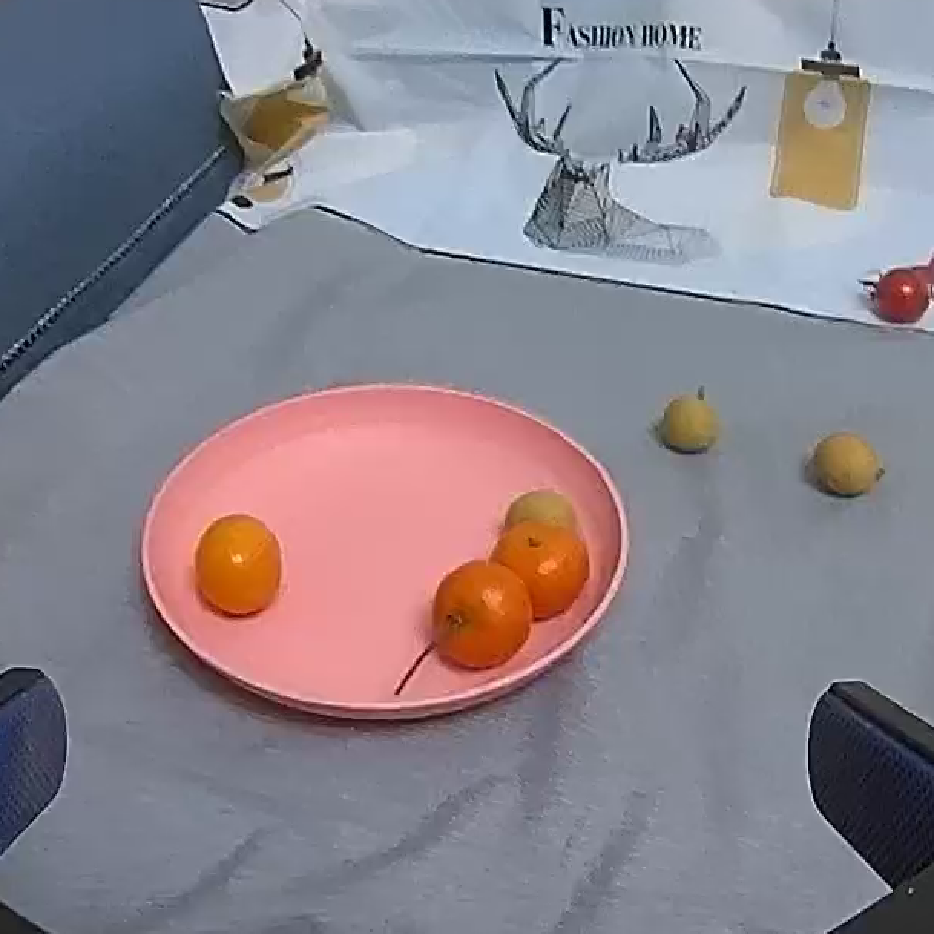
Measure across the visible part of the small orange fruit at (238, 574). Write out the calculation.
Actual size ≈ 4.1 cm
Edges: (238, 514), (238, 615)
Size in pixels = 615 - 514 = 101 px
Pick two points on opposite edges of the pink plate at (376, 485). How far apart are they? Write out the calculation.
Actual size ≈ 19.9 cm
Edges: (141, 552), (624, 552)
Size in pixels = 624 - 141 = 483 px
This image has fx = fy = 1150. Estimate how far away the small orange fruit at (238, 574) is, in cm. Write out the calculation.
Distance from the camera = focal length × actual size / size in pixels = 1150 × 4.1 / 101 = 46.7 cm
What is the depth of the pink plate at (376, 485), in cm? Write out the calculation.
Distance from the camera = focal length × actual size / size in pixels = 1150 × 19.9 / 483 = 47.4 cm
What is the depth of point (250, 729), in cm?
41.5
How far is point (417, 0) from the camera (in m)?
0.798
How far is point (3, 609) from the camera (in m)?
0.458
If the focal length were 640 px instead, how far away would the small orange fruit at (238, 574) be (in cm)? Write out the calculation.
Distance from the camera = focal length × actual size / size in pixels = 640 × 4.1 / 101 = 26.0 cm
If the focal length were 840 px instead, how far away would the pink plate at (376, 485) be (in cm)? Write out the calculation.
Distance from the camera = focal length × actual size / size in pixels = 840 × 19.9 / 483 = 34.6 cm
